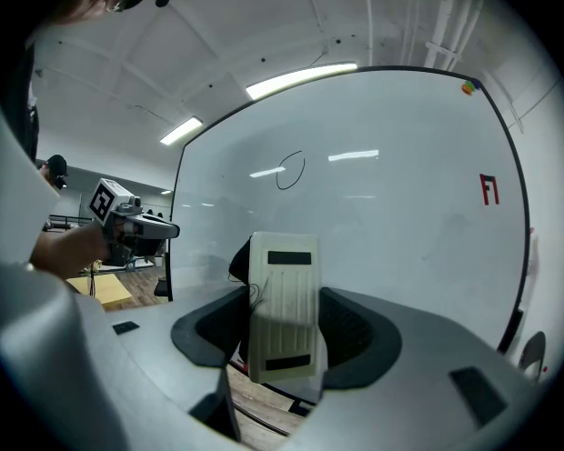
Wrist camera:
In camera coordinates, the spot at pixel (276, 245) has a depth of 9.8 centimetres.
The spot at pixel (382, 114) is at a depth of 19.0 centimetres.
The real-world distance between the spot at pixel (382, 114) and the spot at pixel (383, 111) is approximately 0.9 centimetres.
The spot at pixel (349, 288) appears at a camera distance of 21.2 centimetres.
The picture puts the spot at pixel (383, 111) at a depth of 18.9 centimetres.
